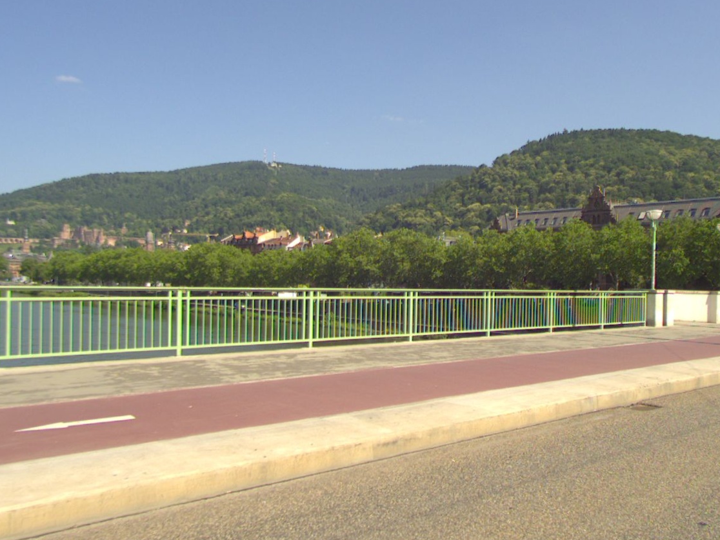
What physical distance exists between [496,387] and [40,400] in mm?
5158

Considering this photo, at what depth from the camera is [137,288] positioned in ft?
31.4

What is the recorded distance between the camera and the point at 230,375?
835cm

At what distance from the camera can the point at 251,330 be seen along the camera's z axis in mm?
10630

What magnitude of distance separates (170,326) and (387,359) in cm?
339

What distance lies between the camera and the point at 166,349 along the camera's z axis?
981 cm

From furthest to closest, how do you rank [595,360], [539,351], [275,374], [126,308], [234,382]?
[539,351] → [595,360] → [126,308] → [275,374] → [234,382]

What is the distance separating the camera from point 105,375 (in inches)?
319

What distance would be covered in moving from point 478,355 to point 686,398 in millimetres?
3432

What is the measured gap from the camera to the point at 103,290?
9287 millimetres

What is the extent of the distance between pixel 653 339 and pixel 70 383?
12.5 metres

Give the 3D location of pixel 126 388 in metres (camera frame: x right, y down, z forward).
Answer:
(-2.63, 1.30, 7.29)

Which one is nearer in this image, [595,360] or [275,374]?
[275,374]

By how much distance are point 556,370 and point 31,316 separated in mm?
7412

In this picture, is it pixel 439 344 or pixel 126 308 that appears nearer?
pixel 126 308

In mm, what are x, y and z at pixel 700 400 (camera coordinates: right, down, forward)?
(4534, 1679, 8354)

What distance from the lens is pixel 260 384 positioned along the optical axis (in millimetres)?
7761

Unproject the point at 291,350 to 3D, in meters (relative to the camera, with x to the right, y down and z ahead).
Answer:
(-1.16, 1.33, 11.03)

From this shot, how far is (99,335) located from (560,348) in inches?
325

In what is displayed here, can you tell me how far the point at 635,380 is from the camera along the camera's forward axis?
28.7 ft

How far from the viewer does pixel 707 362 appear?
1086cm

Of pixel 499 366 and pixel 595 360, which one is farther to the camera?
pixel 595 360

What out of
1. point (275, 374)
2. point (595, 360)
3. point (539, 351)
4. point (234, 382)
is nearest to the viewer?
point (234, 382)
